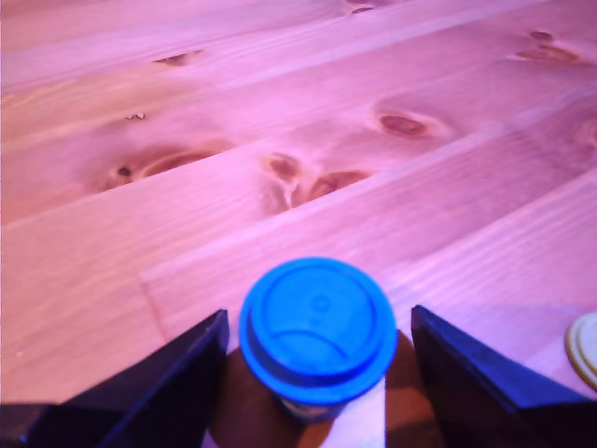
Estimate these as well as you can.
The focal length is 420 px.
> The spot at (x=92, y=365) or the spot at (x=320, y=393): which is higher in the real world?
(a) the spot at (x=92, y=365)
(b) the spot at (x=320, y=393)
(b) the spot at (x=320, y=393)
